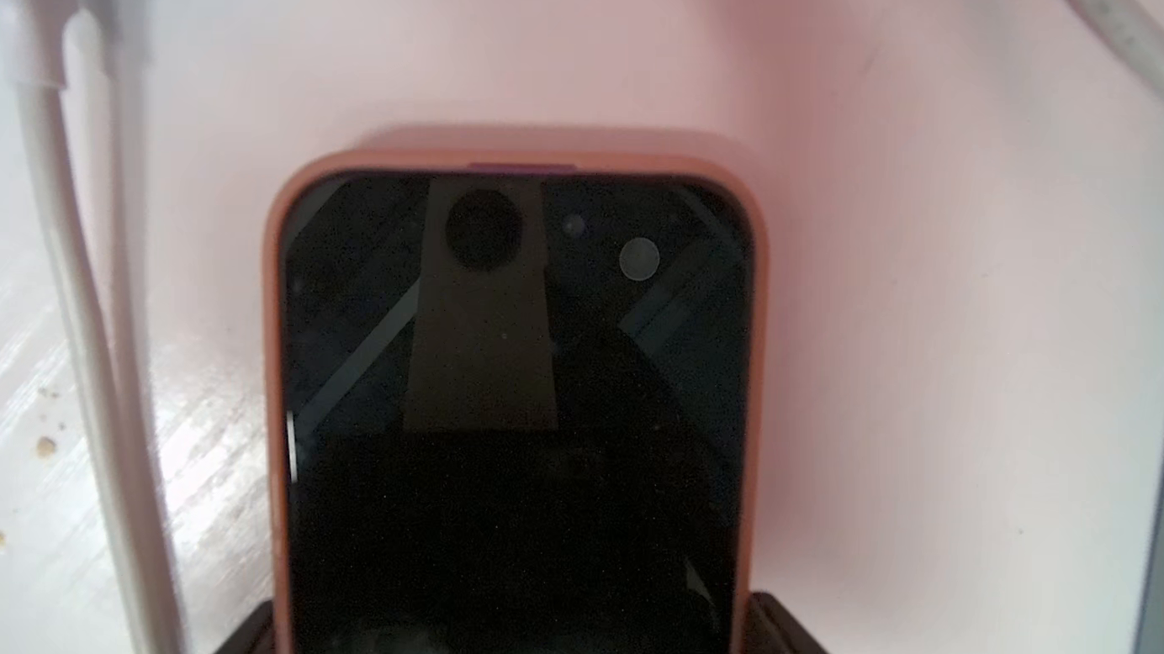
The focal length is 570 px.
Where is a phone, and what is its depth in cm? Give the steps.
Pixel: (517, 308)
Opposite edges: (270, 480), (752, 480)
Span in the image = 752 − 270 = 482 px
Actual span ≈ 7.3 cm
Depth = focal length × actual span ÷ span in the image = 570 × 7.3 ÷ 482 = 8.6 cm
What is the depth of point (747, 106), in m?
0.09
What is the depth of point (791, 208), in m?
0.10
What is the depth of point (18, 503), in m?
0.09
